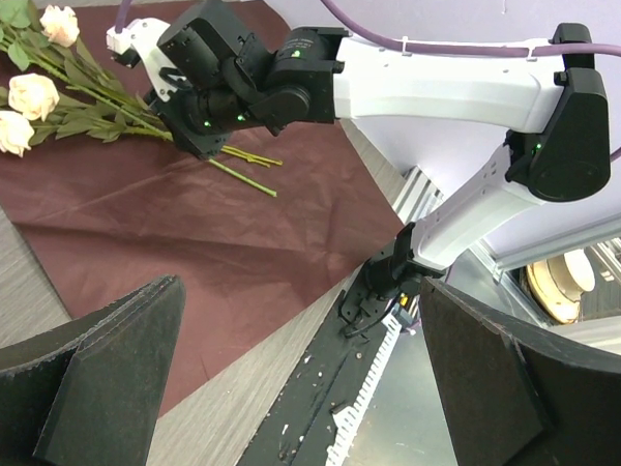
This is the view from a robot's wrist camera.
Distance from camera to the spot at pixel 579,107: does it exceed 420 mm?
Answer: no
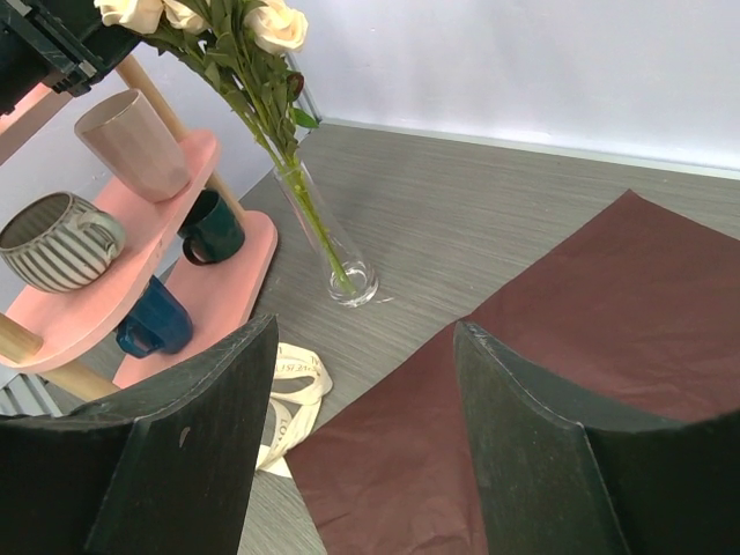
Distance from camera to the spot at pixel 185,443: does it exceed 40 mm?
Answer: yes
